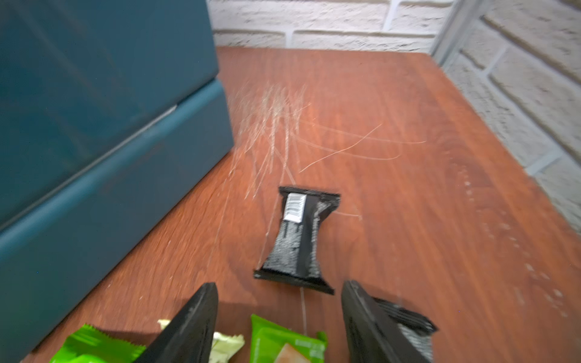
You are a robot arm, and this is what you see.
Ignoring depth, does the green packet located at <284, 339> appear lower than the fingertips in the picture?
yes
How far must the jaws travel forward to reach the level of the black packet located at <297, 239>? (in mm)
~42 mm
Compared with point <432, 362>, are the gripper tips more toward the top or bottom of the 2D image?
top
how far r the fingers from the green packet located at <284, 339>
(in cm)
~3.8 cm
